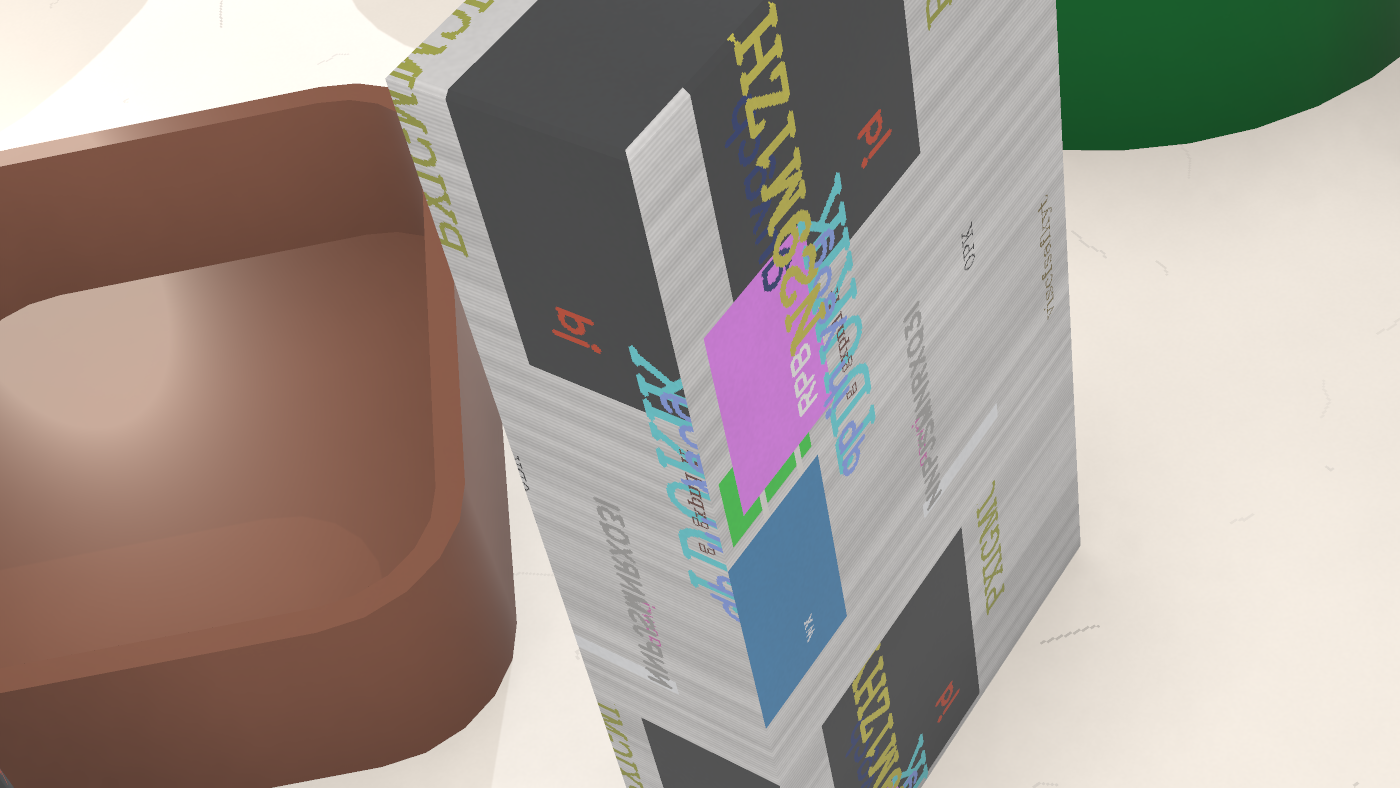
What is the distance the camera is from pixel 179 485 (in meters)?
0.434

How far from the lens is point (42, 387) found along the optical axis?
0.460m

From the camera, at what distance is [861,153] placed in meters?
0.268

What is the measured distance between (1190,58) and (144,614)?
234mm

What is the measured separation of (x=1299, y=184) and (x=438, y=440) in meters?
0.188

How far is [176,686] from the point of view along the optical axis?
36.2 centimetres

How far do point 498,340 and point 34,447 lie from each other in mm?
213

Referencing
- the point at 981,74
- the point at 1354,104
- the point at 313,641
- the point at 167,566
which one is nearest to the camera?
the point at 981,74

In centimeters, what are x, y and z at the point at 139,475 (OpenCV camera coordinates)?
(-11.3, 1.6, 43.8)

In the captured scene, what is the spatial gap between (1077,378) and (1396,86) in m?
0.105

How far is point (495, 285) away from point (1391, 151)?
0.255 m

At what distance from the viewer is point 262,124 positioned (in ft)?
1.478

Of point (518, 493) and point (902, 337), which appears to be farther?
point (518, 493)

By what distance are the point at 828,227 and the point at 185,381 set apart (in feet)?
0.735

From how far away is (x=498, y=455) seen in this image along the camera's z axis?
0.421 meters

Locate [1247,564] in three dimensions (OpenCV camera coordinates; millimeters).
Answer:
(97, 30, 385)

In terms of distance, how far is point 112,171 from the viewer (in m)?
0.455

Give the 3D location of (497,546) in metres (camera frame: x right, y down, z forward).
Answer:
(-0.037, 0.028, 0.396)

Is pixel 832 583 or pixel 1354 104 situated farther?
pixel 1354 104

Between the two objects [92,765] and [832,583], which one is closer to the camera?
[832,583]

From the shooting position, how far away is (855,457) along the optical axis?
0.297 metres

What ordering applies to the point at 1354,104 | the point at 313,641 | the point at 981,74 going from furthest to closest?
the point at 1354,104 > the point at 313,641 > the point at 981,74

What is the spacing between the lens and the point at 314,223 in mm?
472
